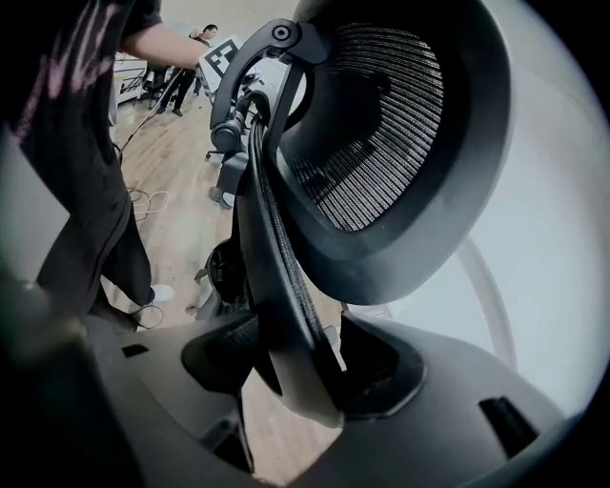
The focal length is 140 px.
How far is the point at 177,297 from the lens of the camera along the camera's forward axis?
67.3 centimetres

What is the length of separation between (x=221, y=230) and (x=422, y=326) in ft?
6.764

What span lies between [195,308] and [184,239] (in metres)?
0.519

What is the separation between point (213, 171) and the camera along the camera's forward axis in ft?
4.957

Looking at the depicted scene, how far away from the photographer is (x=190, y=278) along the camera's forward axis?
31.10 inches

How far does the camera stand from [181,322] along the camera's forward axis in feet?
2.038

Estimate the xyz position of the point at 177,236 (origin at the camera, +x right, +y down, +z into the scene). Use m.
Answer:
(-0.958, -0.036, 0.869)

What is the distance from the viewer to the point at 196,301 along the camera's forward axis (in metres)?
0.746

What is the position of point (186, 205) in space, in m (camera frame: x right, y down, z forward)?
(-1.063, -0.323, 1.047)

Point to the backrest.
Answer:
[382,134]

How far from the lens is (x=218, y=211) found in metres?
1.268

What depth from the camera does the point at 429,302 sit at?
3.404 ft

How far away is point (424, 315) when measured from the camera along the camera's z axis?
3.402 feet
